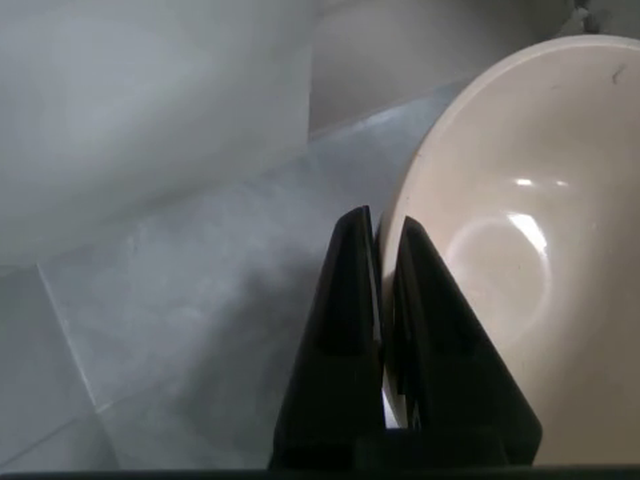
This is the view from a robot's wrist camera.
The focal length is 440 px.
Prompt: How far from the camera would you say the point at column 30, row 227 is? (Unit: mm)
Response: The depth is 431 mm.

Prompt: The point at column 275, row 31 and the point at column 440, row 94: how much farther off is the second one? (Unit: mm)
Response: by 429 mm

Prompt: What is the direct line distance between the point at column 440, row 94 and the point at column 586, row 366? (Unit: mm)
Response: About 640 mm.

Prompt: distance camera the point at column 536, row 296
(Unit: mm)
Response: I'd estimate 162 mm.

